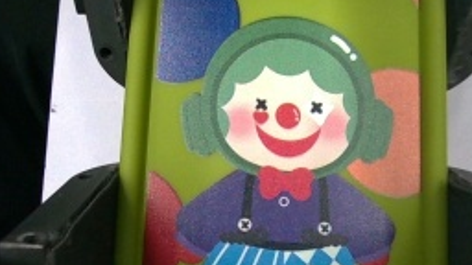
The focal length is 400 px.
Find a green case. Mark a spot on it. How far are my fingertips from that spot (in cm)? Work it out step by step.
Where the fingertips would meet: at (269, 179), depth ~ 11.2 cm
Green case: at (283, 241), depth ~ 7.7 cm
Forward = object depth - fingertip depth = 7.7 - 11.2 = -3.5 cm
Right of the fingertips ~ 0.0 cm
Down from the fingertips ~ 1.0 cm
Total distance = sqrt(forward**2 + right**2 + down**2) = sqrt((-3.5)**2 + 0.0**2 + 1.0**2) = 3.6 cm
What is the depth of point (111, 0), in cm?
8.8
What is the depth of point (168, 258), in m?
0.077
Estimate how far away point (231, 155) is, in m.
0.080
